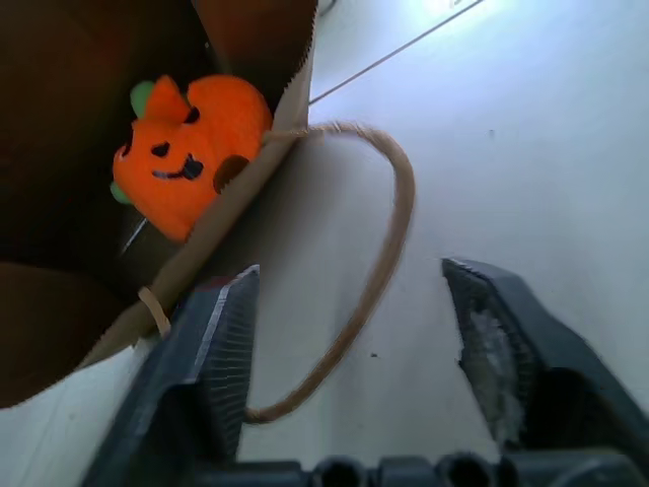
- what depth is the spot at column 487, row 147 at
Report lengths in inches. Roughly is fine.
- 7 in
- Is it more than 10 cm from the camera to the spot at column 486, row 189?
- yes
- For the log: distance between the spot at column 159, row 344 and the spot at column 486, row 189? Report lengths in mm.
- 139 mm
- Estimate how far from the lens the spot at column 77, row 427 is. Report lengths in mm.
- 265 mm
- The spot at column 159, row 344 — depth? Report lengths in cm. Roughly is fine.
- 7 cm
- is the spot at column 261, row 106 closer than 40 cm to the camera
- yes
